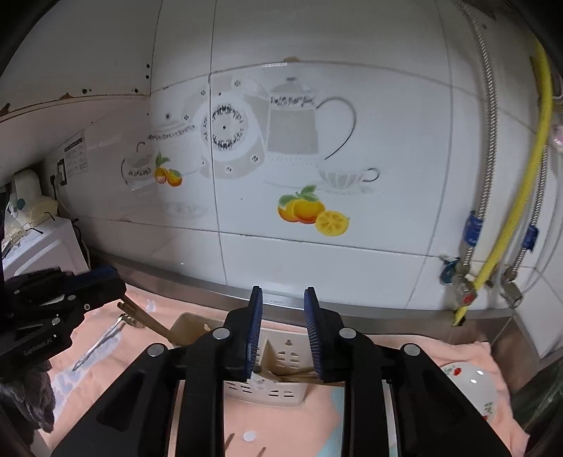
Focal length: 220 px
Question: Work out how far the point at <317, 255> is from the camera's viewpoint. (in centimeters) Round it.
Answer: ~32 centimetres

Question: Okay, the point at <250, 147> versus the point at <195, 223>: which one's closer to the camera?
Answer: the point at <250, 147>

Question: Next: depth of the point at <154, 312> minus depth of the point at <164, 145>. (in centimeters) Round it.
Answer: ~13 centimetres

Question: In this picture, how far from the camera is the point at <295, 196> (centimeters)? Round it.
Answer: ~28 centimetres

